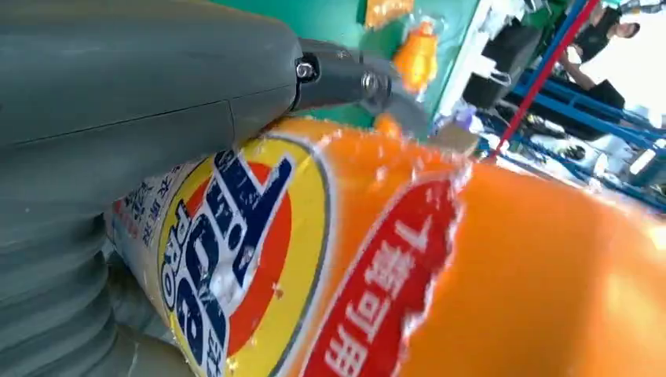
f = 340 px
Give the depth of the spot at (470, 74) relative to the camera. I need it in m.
0.927 m
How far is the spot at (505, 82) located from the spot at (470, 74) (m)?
0.101 m
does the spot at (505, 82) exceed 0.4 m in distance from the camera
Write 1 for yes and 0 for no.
1
